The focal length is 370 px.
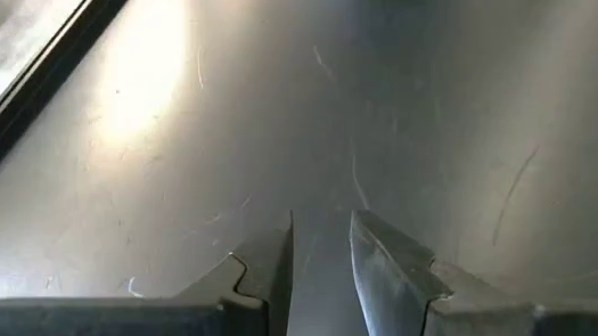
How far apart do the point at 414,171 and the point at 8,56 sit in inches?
103.45

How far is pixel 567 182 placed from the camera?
18.4cm

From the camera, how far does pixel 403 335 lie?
70mm

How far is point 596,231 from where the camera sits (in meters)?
0.173

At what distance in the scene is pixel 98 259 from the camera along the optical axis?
9.84 inches

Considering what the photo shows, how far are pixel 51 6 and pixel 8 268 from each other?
2.503 meters

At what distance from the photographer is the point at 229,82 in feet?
0.918

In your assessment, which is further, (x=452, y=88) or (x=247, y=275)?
(x=452, y=88)

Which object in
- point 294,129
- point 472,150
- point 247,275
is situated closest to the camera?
point 247,275

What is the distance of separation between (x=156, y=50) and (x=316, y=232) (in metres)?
0.225

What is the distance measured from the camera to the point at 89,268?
24.9cm

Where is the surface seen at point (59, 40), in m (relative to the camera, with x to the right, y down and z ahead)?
(-0.236, -0.126, 0.356)

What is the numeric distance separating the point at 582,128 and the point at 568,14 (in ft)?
0.256

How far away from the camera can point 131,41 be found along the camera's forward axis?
33.9 cm

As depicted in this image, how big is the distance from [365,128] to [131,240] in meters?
0.172

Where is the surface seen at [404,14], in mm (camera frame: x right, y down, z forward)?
(74, -107, 257)

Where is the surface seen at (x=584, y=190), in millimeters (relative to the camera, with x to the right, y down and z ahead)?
(139, 11, 181)

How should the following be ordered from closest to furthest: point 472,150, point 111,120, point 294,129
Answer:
point 472,150 → point 294,129 → point 111,120

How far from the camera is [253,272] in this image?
0.067m

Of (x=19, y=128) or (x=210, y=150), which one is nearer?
(x=210, y=150)

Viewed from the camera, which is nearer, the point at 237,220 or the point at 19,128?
the point at 237,220

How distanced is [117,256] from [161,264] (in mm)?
36

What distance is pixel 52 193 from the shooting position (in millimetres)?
289
